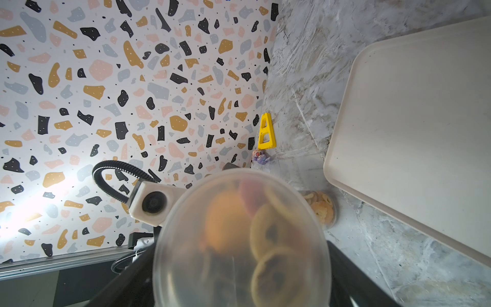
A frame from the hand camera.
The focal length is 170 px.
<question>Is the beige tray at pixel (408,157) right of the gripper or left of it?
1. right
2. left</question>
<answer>1</answer>
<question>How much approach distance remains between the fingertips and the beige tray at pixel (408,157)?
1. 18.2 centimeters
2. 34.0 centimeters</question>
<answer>1</answer>
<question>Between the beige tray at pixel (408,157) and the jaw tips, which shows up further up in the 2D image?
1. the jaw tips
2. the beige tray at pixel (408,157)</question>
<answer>2</answer>
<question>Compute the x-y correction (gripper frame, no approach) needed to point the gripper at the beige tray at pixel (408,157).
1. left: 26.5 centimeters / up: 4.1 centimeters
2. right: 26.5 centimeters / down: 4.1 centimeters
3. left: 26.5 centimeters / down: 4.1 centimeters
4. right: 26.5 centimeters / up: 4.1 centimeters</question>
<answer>2</answer>
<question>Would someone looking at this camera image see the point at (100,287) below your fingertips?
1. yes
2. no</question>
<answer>1</answer>
